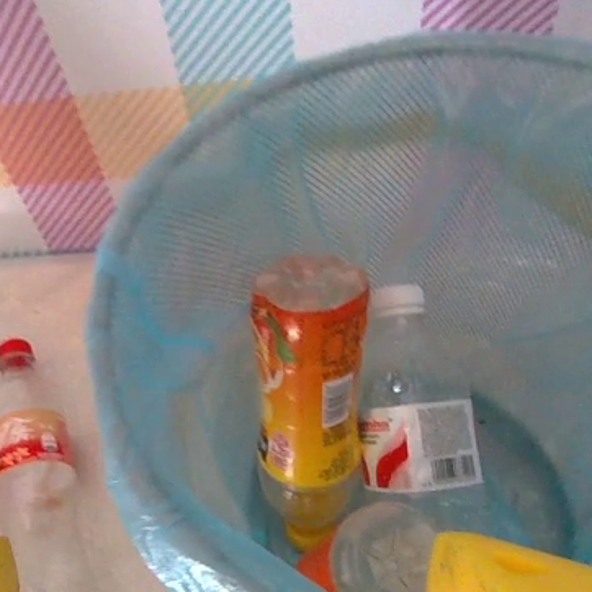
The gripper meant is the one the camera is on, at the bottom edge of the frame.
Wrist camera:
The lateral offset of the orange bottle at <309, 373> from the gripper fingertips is 0.046 metres to the right.
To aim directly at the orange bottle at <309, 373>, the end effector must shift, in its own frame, down.
